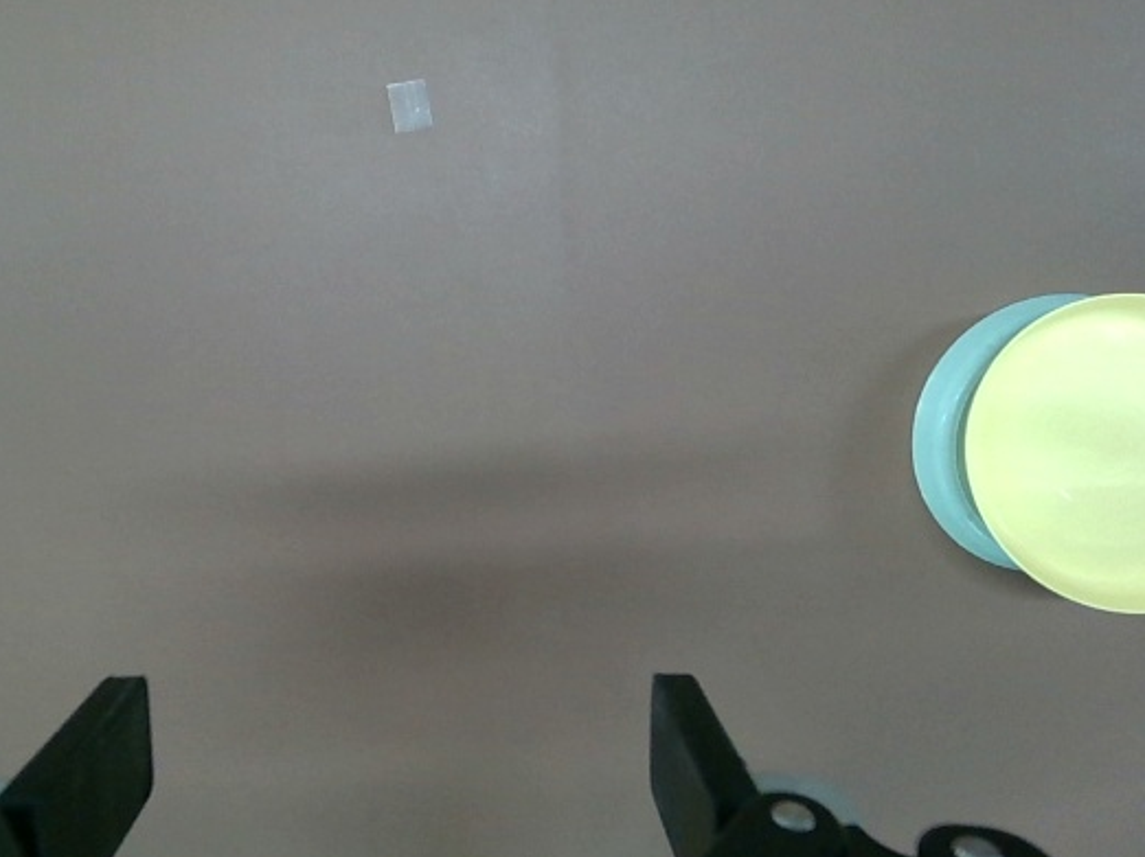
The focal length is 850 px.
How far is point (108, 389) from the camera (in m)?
0.558
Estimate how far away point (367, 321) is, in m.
0.547
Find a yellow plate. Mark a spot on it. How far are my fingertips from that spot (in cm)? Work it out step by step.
Where the fingertips would meet: pixel (401, 694), depth ≈ 16.4 cm
Yellow plate: pixel (1058, 408), depth ≈ 52.4 cm
Forward = object depth - fingertip depth = 52.4 - 16.4 = 36.0 cm
Right of the fingertips ≈ 38.6 cm
Down from the fingertips ≈ -4.0 cm
Total distance = √(forward² + right² + down²) = √(36.0² + 38.6² + (-4.0)²) = 52.9 cm
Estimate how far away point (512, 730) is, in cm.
58.0
